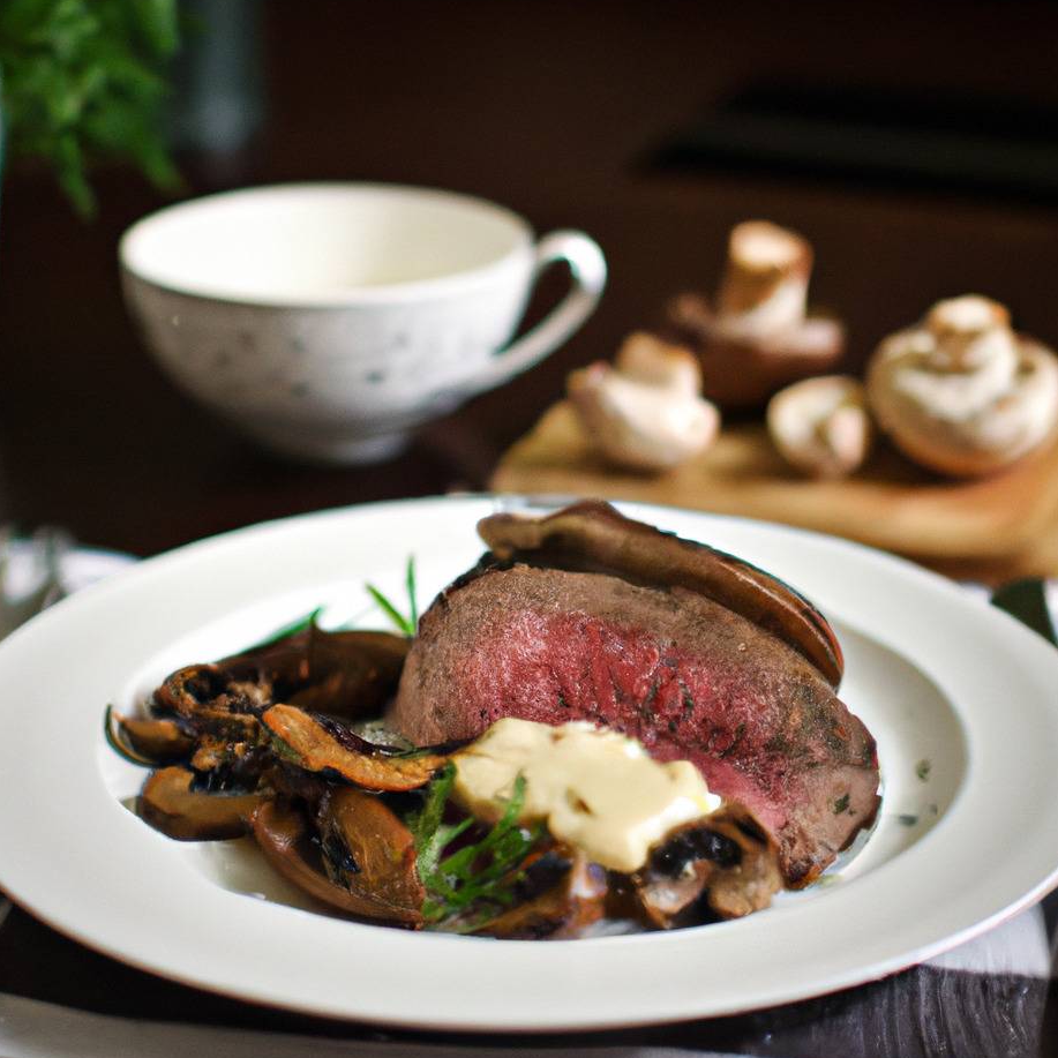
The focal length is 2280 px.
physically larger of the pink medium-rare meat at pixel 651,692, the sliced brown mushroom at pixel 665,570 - The pink medium-rare meat.
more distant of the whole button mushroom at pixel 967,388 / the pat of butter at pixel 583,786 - The whole button mushroom.
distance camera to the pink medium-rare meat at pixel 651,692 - 19.6 inches.
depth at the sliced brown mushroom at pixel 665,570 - 19.8 inches.
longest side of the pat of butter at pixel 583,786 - 2.1 inches.
